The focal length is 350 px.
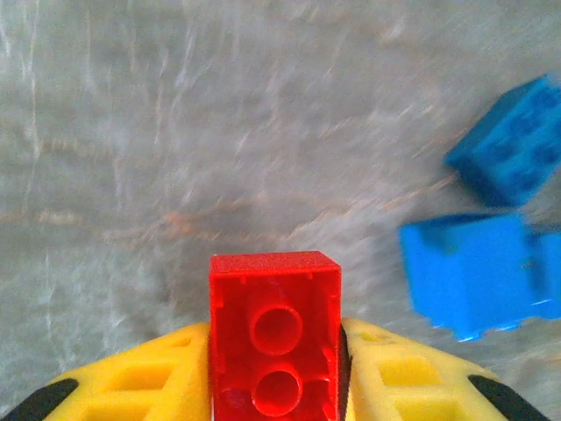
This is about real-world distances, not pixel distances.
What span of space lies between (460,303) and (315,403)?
0.067 m

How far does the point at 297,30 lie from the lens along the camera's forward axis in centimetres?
14.2

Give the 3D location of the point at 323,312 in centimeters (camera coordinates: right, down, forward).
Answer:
(1.2, 2.5, 8.4)

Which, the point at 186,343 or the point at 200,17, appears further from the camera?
the point at 200,17

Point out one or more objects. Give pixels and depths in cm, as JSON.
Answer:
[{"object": "red brick", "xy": [273, 299], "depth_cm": 7.9}]

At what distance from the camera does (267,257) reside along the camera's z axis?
0.094 meters

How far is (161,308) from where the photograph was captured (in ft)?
0.432

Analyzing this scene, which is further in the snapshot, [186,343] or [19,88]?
[19,88]

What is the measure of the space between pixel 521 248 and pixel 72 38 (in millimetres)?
182

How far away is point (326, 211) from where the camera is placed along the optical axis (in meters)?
0.144

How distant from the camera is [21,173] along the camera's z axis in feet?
0.406

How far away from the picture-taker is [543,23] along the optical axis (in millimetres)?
163

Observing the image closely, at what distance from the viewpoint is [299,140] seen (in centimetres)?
14.2

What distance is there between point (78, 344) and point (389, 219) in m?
0.132

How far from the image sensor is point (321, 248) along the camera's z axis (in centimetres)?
14.3

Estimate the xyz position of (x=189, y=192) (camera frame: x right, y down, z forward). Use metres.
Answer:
(-0.034, -0.007, 0.134)

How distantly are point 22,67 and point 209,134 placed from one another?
0.070 m

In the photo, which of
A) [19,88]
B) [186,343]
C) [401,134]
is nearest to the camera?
[186,343]
